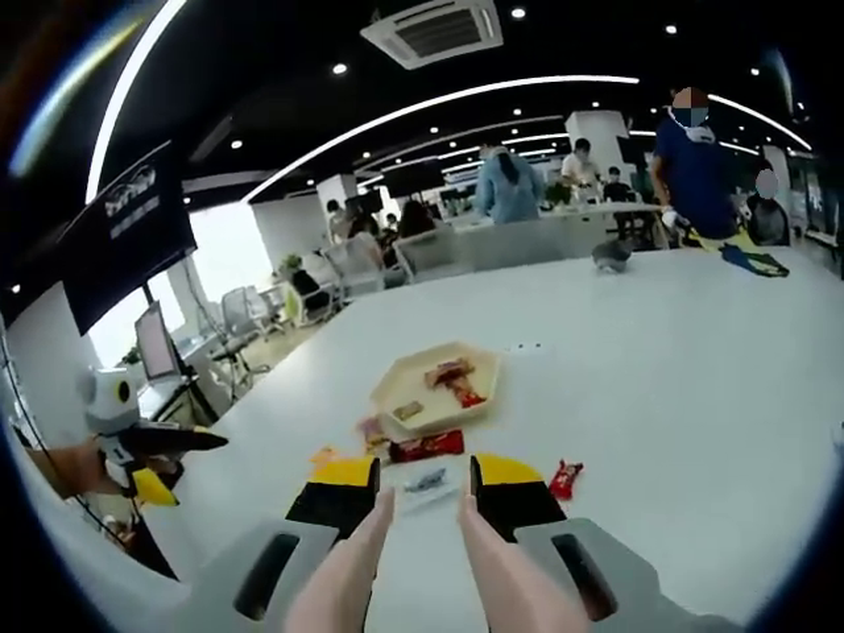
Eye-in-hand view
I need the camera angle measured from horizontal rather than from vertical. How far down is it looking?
About 20°.
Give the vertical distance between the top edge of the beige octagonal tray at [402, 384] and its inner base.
About 0.029 m.
